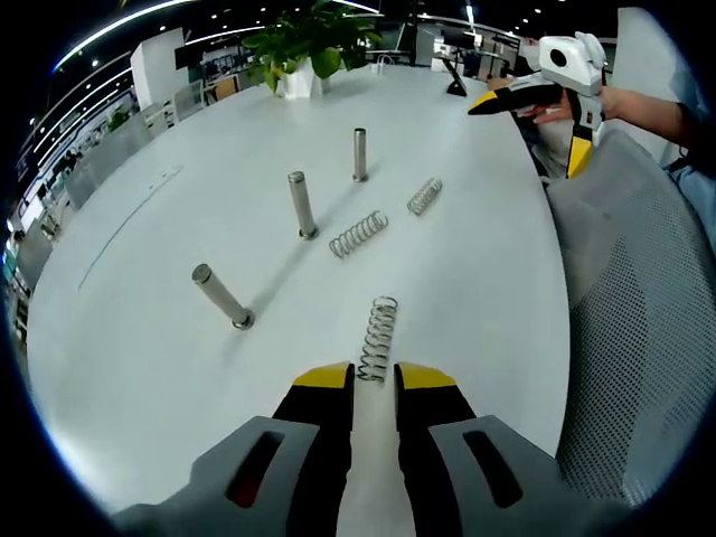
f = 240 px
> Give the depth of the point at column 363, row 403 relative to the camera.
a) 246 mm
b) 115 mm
b)
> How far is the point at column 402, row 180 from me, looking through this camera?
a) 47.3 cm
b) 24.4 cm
b)
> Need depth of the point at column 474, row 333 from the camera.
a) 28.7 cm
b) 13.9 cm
b)
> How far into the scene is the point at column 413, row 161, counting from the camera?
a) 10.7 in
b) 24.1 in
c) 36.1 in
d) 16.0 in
a)
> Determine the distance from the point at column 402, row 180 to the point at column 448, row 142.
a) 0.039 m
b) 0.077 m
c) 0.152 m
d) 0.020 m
c)
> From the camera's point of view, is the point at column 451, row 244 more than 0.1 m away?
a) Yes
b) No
a)
